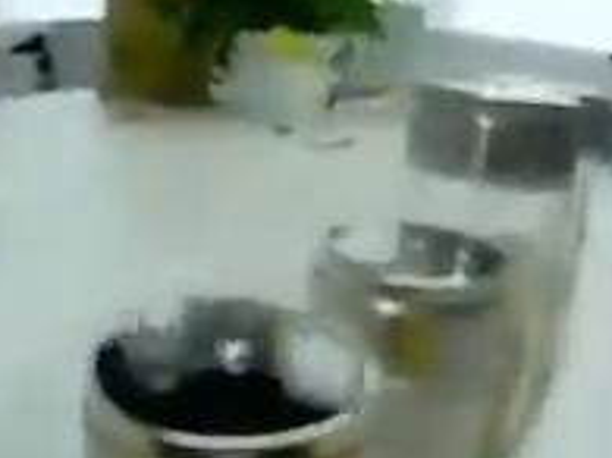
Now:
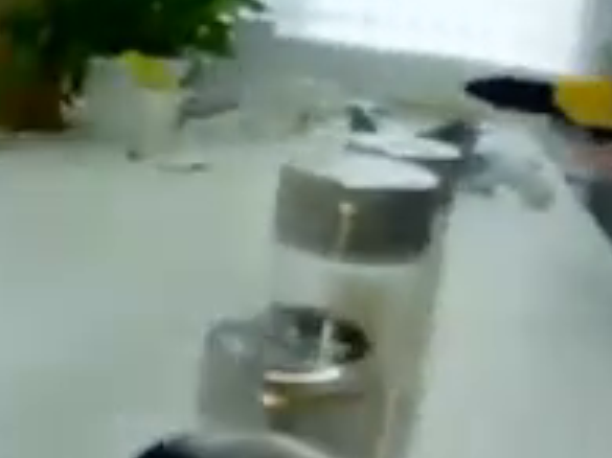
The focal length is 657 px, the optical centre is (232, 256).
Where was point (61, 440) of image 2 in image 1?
hidden
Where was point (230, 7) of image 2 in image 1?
out of view
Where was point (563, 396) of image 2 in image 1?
out of view
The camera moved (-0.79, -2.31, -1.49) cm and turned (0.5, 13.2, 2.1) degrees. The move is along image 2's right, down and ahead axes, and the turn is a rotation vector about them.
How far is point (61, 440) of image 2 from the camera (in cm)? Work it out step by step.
Same point in image 1: hidden, so can't triangulate
Estimated depth ≈ 25.6 cm
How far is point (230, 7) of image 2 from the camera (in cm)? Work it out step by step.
Same point in image 1: out of view, so can't triangulate
Estimated depth ≈ 95.7 cm
